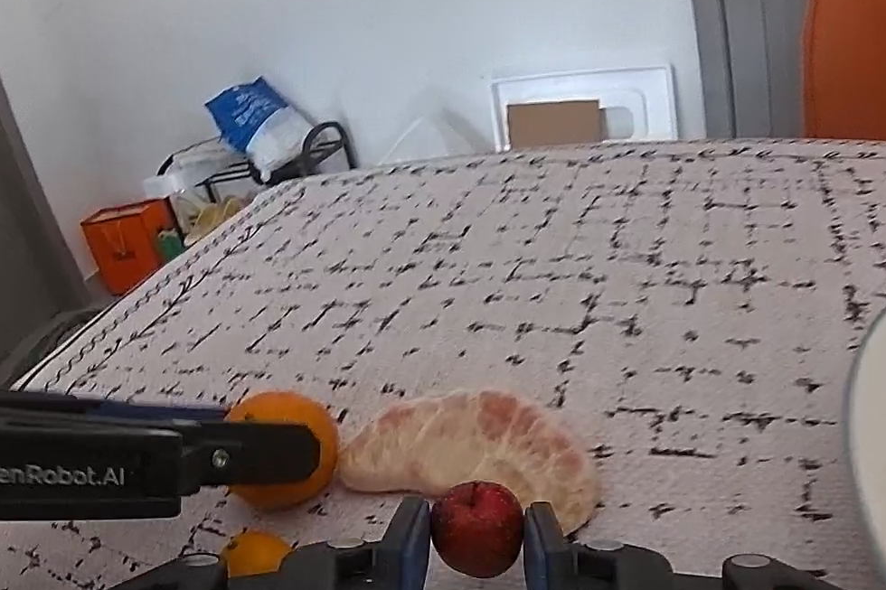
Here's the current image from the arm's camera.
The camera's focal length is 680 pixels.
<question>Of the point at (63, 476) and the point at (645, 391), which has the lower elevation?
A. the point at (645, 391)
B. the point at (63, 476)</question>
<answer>A.</answer>
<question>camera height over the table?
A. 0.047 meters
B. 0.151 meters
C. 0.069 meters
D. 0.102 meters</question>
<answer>B.</answer>
